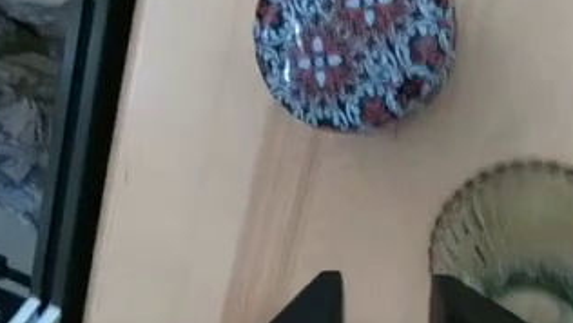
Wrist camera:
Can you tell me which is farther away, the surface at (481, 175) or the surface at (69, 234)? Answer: surface at (69, 234)
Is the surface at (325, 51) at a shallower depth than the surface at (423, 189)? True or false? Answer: true
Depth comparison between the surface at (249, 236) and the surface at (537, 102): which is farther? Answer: surface at (249, 236)
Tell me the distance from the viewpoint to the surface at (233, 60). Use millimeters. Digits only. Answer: 241
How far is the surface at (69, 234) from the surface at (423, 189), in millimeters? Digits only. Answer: 161
